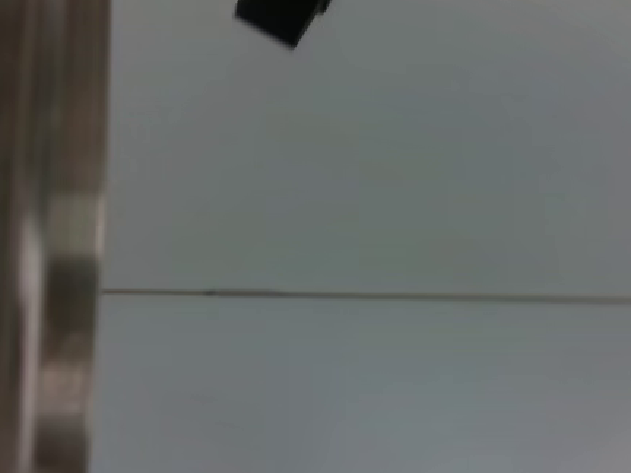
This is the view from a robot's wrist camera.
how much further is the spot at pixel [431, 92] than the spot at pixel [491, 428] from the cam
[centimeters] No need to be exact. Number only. 9
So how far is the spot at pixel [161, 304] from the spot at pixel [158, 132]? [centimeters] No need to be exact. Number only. 13
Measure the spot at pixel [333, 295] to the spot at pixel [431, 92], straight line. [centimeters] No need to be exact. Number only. 17
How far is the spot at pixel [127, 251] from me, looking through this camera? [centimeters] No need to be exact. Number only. 58
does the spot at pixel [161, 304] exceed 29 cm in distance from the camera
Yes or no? yes
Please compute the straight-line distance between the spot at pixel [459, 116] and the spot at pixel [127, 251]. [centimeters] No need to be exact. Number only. 25
